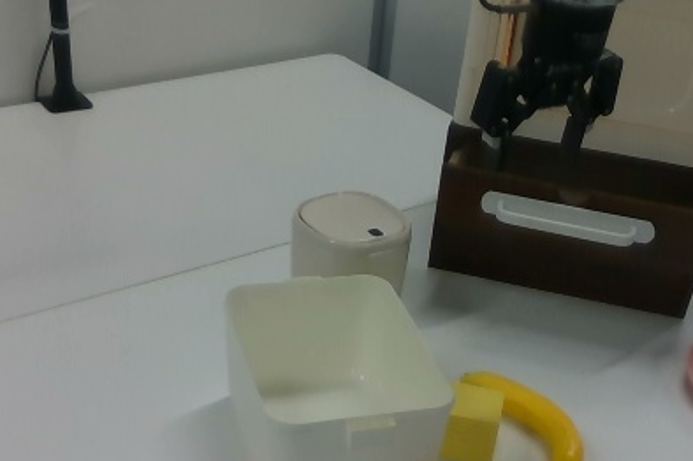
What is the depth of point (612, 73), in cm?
100.1
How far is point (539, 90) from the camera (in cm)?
96.5
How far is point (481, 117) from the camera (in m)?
0.97
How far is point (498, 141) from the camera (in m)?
0.99
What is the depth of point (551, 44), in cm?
93.0
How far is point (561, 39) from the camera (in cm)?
92.4
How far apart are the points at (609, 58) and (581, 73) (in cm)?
3.8
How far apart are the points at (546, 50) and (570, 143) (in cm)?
13.5
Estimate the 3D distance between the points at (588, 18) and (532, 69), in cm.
6.7
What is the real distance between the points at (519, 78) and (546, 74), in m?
0.03
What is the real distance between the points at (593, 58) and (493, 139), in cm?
11.3
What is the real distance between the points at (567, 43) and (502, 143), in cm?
11.0
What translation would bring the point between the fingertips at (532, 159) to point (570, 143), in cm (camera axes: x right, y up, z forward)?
4.0, 1.7, 1.1
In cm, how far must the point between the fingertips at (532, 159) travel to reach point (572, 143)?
4.5
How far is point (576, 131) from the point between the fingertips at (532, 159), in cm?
5.1
